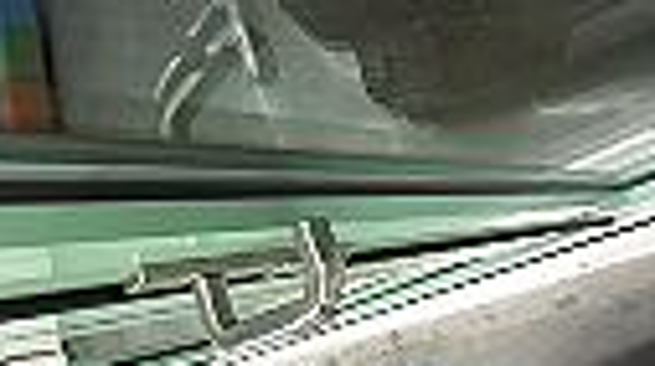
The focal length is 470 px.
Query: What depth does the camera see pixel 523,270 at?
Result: ~47.2 in
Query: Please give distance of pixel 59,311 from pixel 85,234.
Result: ~3.9 in
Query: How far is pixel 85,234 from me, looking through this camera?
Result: ~8.6 in
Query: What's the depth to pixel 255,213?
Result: ~11.4 in
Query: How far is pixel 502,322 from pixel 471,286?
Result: ~4.8 in
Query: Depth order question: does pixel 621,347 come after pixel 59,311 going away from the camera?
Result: yep
